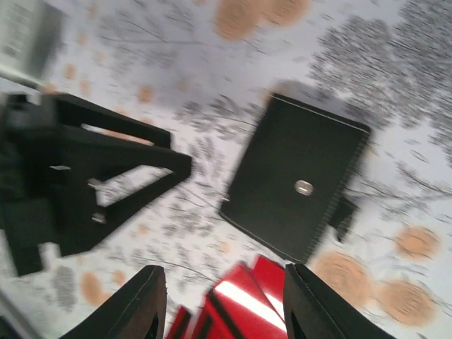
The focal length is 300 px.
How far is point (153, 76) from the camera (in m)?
0.298
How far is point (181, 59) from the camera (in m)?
0.279
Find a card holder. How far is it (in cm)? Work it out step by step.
Position in the image: (284, 201)
Opposite edges: (270, 248), (329, 113)
Size in the image = √((329 - 270)² + (248 - 113)²) = 147 px
Physical size ≈ 10.3 cm
Depth = focal length · physical size / size in the image = 300 · 10.3 / 147 = 21.0 cm
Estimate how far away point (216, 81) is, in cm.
25.9
